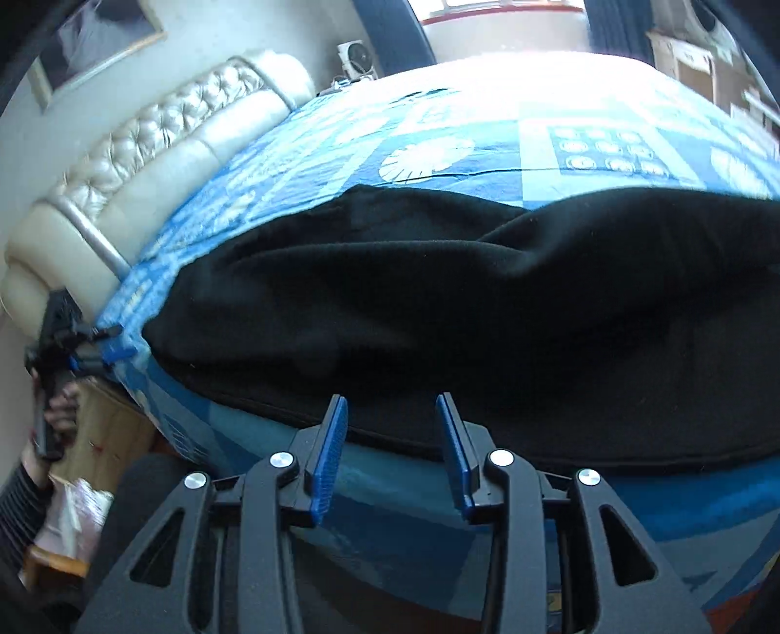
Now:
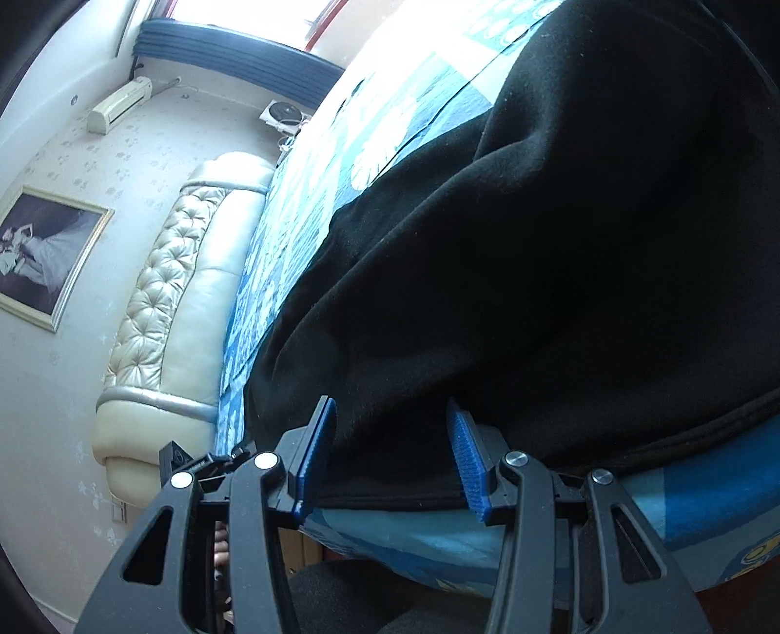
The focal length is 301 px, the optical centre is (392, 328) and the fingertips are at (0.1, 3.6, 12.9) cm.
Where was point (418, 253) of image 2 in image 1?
[418, 271]
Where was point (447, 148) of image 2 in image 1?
[470, 209]
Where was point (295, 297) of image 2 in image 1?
[283, 225]
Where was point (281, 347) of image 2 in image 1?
[246, 256]
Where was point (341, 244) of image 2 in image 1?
[347, 213]
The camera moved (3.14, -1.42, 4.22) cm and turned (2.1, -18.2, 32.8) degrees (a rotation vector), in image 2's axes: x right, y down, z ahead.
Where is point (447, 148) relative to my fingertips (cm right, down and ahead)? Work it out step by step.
Match in image 1: (470, 209)
Lens distortion: too large to triangulate
Estimated depth: about 14.5 cm
Right of the camera: about 3.1 cm
Down from the camera: about -10.1 cm
From the fingertips = (right, down, depth) - fingertips = (3.1, -10.1, 14.5) - (0.1, 3.6, 12.9) = (3.0, -13.7, 1.6) cm
Between the fingers? no
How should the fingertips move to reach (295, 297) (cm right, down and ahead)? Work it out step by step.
Match in image 1: (283, 225)
Lens distortion: too large to triangulate
Estimated depth: about 27.2 cm
Right of the camera: about -9.2 cm
Down from the camera: about -2.9 cm
From the fingertips = (right, down, depth) - fingertips = (-9.2, -2.9, 27.2) - (0.1, 3.6, 12.9) = (-9.3, -6.5, 14.3) cm
Between the fingers? no
